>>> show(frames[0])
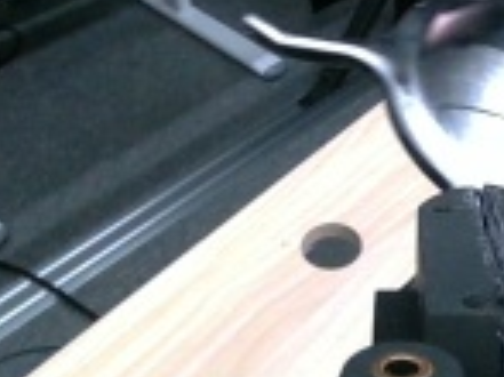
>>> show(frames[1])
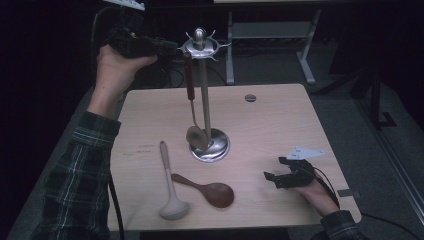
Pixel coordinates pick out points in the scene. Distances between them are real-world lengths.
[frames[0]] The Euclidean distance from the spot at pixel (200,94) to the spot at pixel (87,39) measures 39 cm.
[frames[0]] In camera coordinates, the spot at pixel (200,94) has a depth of 186 cm.
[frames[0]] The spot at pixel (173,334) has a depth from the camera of 57 cm.
